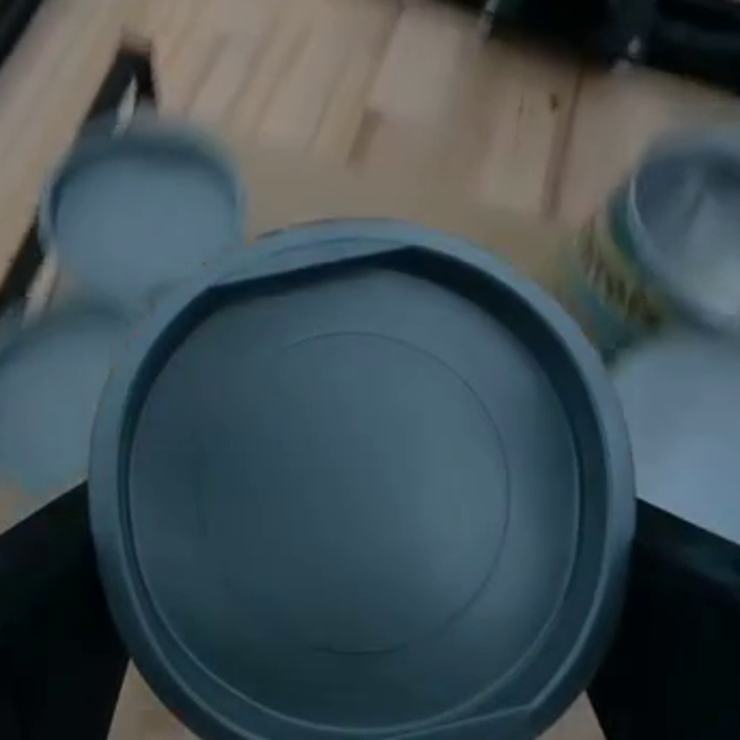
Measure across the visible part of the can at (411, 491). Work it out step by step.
Real size ~ 6.4 cm
Edge pixels: (89, 491), (633, 491)
Size in the image = 633 - 89 = 544 px
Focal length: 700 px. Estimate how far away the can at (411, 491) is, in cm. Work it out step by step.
Depth = focal length * real size / size in the image = 700 * 6.4 / 544 = 8.2 cm
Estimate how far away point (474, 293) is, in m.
0.090
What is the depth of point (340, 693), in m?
0.084
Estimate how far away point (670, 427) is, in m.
0.165
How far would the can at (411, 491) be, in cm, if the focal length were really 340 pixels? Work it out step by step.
Depth = focal length * real size / size in the image = 340 * 6.4 / 544 = 4.0 cm
